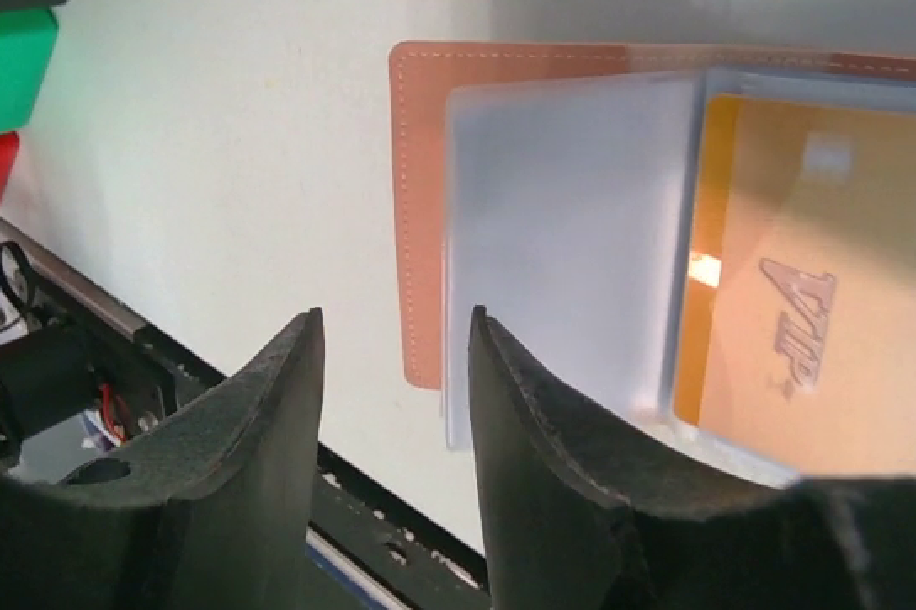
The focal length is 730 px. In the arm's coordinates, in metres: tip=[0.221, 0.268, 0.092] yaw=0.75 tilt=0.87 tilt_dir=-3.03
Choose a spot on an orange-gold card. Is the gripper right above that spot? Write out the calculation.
Orange-gold card: at (846, 287)
Going straight down, the gripper lands at: (477, 283)
Gap right in the image ~ 0.066 m
Gap up in the image ~ 0.008 m
Image right, in the arm's axes = (cos(yaw), sin(yaw)) = (cos(0.75), sin(0.75)) = (0.732, 0.682)
Image up, in the arm's axes = (-sin(yaw), cos(yaw)) = (-0.682, 0.732)
Move = gap right * image right + gap up * image up = 0.066 * (0.732, 0.682) + 0.008 * (-0.682, 0.732) = (0.043, 0.051) m
Goal = tip + move = (0.221, 0.268) + (0.043, 0.051) = (0.264, 0.319) m
Length of the move = sqrt(0.043**2 + 0.051**2) = 0.067 m
Lined up (within 0.02 m)? 0.067 >= 0.02, so no
